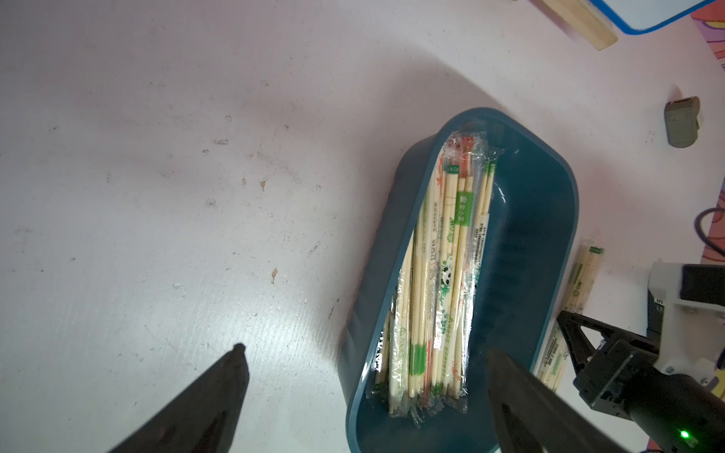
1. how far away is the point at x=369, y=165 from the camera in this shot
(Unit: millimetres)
206 millimetres.
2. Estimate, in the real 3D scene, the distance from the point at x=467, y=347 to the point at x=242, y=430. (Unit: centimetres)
20.1 centimetres.
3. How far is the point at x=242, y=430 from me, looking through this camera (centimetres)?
19.4 centimetres.
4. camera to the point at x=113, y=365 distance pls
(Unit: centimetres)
15.8 centimetres.
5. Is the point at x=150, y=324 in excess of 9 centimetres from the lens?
Yes.
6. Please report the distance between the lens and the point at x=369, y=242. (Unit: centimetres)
21.5 centimetres.
